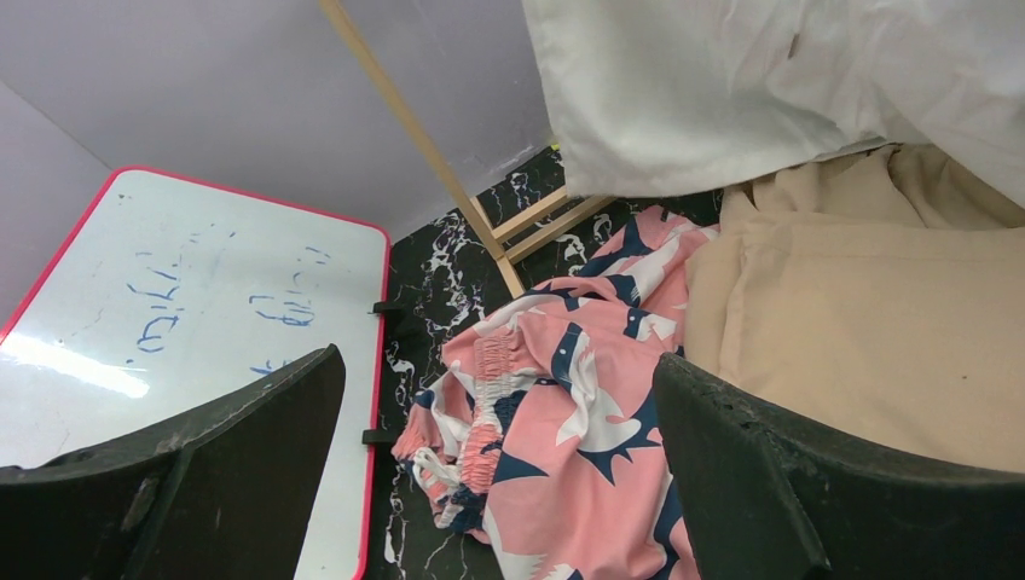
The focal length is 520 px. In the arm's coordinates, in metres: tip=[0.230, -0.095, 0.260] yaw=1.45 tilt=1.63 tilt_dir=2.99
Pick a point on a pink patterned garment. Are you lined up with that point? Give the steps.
Pink patterned garment: pixel (528, 447)
Spot straight below the gripper: (661, 556)
Gap right in the picture ~ -0.069 m
Gap up in the picture ~ 0.073 m
Picture right, in the arm's axes = (cos(yaw), sin(yaw)) = (cos(1.45), sin(1.45)) = (0.121, 0.993)
Picture up, in the arm's axes = (-sin(yaw), cos(yaw)) = (-0.993, 0.121)
Move = gap right * picture right + gap up * picture up = -0.069 * (0.121, 0.993) + 0.073 * (-0.993, 0.121) = (-0.081, -0.060) m
Goal = tip + move = (0.230, -0.095) + (-0.081, -0.060) = (0.149, -0.155) m
Length of the move = sqrt((-0.081)**2 + (-0.060)**2) = 0.101 m
Lined up (within 0.02 m)? 0.101 >= 0.02, so no
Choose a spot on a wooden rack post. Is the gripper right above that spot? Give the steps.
Wooden rack post: pixel (496, 235)
Spot straight below the gripper: (661, 556)
Gap right in the picture ~ -0.106 m
Gap up in the picture ~ 0.335 m
Picture right, in the arm's axes = (cos(yaw), sin(yaw)) = (cos(1.45), sin(1.45)) = (0.121, 0.993)
Picture up, in the arm's axes = (-sin(yaw), cos(yaw)) = (-0.993, 0.121)
Move = gap right * picture right + gap up * picture up = -0.106 * (0.121, 0.993) + 0.335 * (-0.993, 0.121) = (-0.345, -0.065) m
Goal = tip + move = (0.230, -0.095) + (-0.345, -0.065) = (-0.115, -0.160) m
Length of the move = sqrt((-0.345)**2 + (-0.065)**2) = 0.351 m
Lined up (within 0.02 m)? 0.351 >= 0.02, so no
